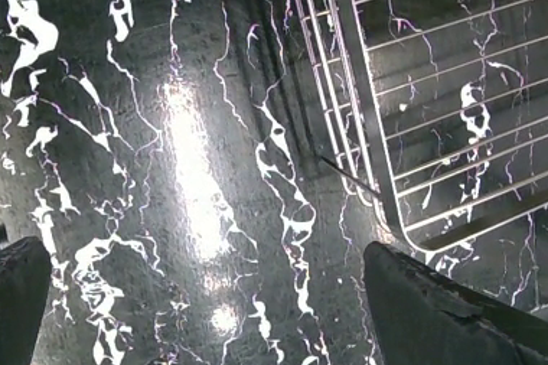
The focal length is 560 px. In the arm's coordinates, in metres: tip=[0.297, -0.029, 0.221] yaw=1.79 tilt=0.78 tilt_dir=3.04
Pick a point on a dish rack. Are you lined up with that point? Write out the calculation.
Dish rack: pixel (493, 80)
Where the gripper would land if it went straight down: (112, 161)
Gap right in the image ~ 0.284 m
Gap up in the image ~ 0.057 m
Image right, in the arm's axes = (cos(yaw), sin(yaw)) = (cos(1.79), sin(1.79)) = (-0.217, 0.976)
Image up, in the arm's axes = (-sin(yaw), cos(yaw)) = (-0.976, -0.217)
Move = gap right * image right + gap up * image up = 0.284 * (-0.217, 0.976) + 0.057 * (-0.976, -0.217) = (-0.117, 0.265) m
New position = tip + move = (0.297, -0.029) + (-0.117, 0.265) = (0.180, 0.236) m
Distance to move = sqrt((-0.117)**2 + 0.265**2) = 0.290 m
Lined up (within 0.02 m)? 0.290 >= 0.02, so no
